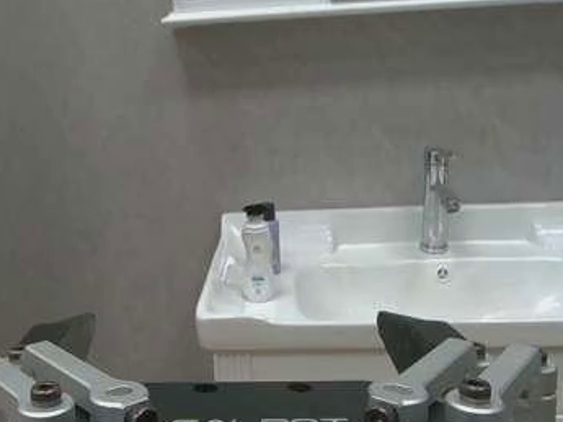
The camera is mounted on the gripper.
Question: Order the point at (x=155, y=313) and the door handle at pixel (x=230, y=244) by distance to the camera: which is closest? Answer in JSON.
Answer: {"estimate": null}

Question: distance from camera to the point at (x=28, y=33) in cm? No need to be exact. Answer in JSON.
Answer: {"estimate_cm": 113}

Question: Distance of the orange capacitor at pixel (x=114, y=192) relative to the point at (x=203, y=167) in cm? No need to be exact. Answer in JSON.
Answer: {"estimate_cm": null}

